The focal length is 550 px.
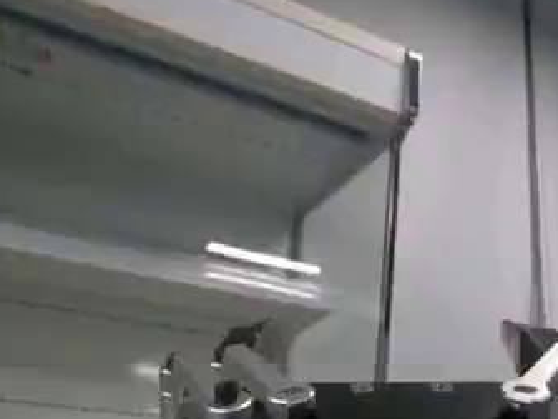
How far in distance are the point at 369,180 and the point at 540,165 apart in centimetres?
139.5

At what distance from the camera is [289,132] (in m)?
1.212

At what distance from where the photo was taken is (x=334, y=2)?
6.872 feet

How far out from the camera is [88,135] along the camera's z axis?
1.373m

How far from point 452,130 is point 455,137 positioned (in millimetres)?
31

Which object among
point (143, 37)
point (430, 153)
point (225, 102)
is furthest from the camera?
point (430, 153)

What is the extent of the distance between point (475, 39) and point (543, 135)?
0.530 metres

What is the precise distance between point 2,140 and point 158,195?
373mm

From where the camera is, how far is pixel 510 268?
2.017 meters

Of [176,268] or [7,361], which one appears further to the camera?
[7,361]

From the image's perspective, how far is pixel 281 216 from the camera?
1.576m

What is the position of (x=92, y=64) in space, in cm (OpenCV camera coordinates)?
(-35.2, -27.9, 110.4)

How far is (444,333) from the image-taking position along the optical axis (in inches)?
71.66

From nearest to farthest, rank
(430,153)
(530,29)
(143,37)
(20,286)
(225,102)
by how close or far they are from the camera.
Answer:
(143,37), (225,102), (20,286), (430,153), (530,29)

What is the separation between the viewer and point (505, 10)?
249.2cm

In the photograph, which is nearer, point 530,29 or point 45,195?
point 45,195

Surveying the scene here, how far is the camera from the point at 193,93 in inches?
44.91

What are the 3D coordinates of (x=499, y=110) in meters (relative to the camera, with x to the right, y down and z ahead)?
(0.951, -0.428, 2.256)

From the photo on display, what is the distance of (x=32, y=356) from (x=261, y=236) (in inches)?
23.80

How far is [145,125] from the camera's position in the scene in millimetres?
1283

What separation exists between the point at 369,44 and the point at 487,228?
1.177 meters

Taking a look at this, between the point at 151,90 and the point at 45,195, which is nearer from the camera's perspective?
the point at 151,90

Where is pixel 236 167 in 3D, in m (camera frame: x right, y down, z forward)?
(-0.100, -0.106, 1.399)
